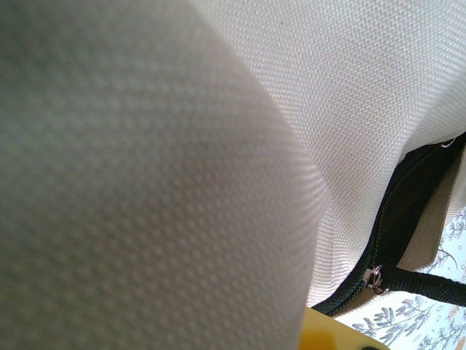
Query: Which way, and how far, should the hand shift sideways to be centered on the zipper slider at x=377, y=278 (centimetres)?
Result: Right: 4.7 centimetres.
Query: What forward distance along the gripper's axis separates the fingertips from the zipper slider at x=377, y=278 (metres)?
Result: 0.025 metres.
